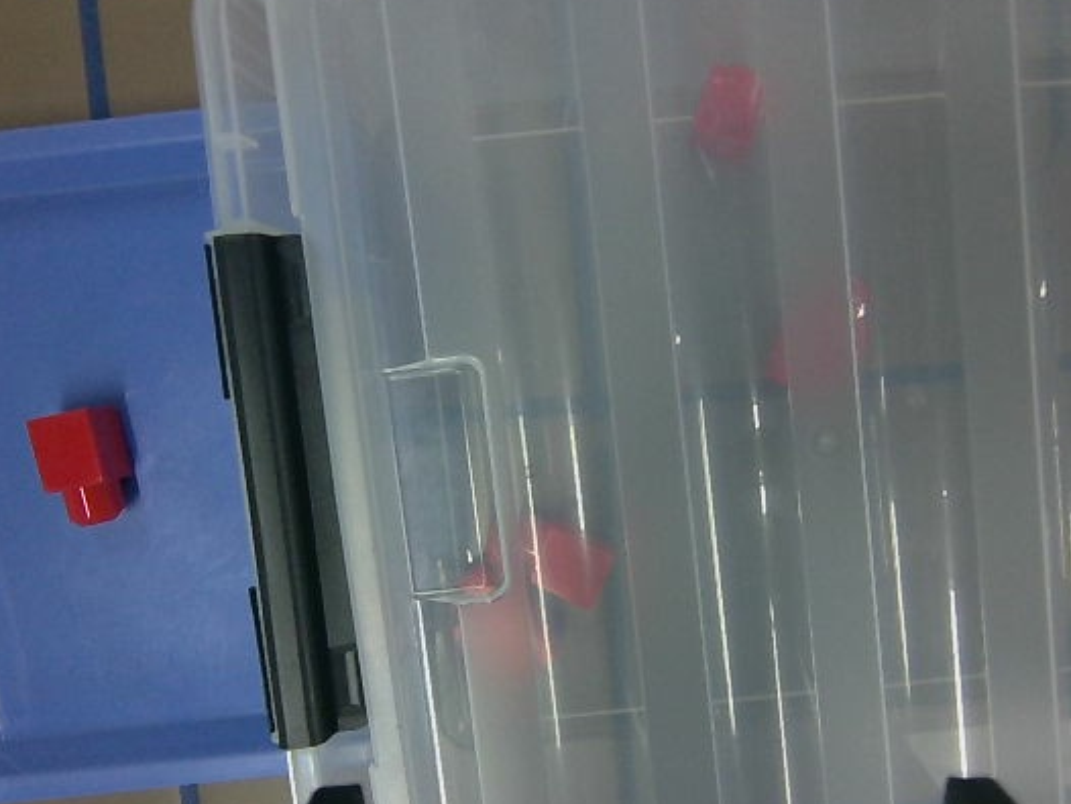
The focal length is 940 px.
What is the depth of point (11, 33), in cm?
47.4
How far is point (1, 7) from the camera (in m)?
0.47
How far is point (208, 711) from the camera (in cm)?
51.2
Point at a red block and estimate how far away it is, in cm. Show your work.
Pixel: (78, 446)
Edges: (71, 411), (99, 522)
Apparent span = sqrt((99 - 71)^2 + (522 - 411)^2) = 114 px
Real span: about 5.9 cm
Distance from the camera = focal length * real span / apparent span = 940 * 5.9 / 114 = 48.6 cm
